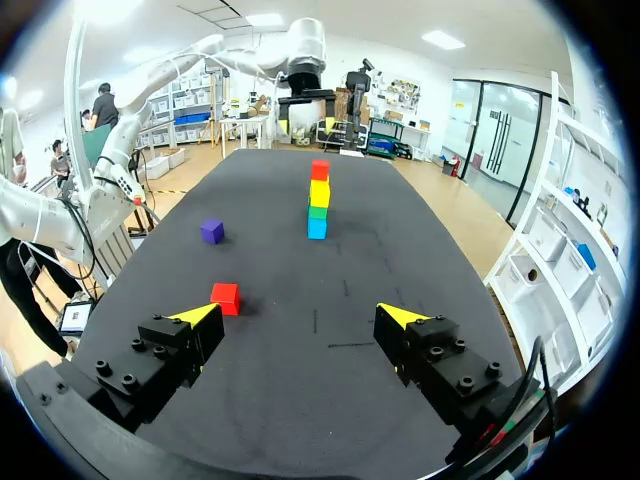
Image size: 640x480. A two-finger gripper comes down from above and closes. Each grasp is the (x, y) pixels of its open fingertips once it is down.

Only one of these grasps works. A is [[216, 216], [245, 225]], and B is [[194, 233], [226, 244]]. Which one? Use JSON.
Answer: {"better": "B", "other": "misses"}

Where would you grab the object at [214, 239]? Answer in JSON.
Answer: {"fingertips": [[198, 247], [225, 224]]}

